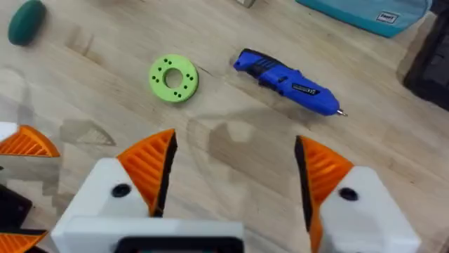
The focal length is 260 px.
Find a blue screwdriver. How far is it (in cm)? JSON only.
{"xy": [281, 78], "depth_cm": 45.3}
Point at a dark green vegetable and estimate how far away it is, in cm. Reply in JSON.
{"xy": [27, 20], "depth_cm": 45.8}
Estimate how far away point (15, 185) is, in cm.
49.2
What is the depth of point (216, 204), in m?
0.498
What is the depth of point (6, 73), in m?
0.486
